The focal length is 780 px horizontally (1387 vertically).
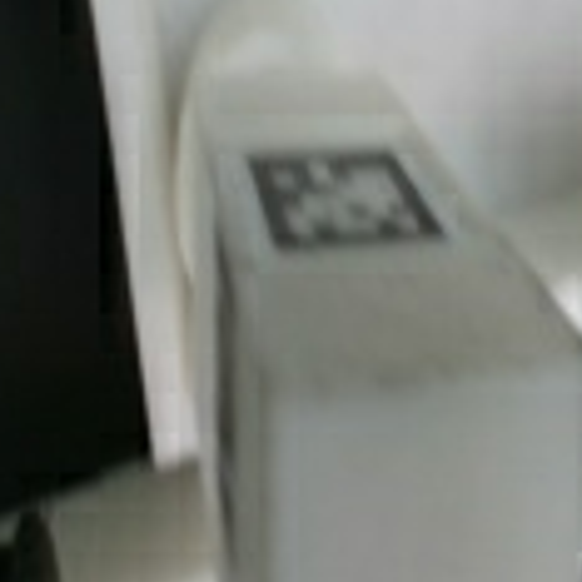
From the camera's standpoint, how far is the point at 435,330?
71 millimetres

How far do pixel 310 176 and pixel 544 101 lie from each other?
0.088 m

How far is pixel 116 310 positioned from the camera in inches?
6.78

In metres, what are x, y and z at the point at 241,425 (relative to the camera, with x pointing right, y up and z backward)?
(-0.005, -0.007, -0.079)

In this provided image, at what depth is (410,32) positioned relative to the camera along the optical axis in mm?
161

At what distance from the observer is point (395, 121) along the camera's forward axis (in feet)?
0.366

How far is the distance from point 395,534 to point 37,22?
0.115 meters

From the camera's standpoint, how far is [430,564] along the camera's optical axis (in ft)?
0.223

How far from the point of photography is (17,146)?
6.41 inches

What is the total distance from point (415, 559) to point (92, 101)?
0.112 m

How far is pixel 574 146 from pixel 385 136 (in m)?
0.079

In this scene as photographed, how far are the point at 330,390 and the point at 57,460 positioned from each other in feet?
0.419

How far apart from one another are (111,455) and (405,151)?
0.098m

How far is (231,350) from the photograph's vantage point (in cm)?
8.5

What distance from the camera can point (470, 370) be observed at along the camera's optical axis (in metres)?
0.066

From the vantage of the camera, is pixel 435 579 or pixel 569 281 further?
pixel 569 281

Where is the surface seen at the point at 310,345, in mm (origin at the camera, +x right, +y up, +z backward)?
(2, -3, -69)

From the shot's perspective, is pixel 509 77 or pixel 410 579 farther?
pixel 509 77

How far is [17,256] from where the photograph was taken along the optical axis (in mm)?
168

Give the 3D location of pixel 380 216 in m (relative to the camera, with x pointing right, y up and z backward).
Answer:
(0.010, 0.005, -0.089)

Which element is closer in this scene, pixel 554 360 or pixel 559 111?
pixel 554 360
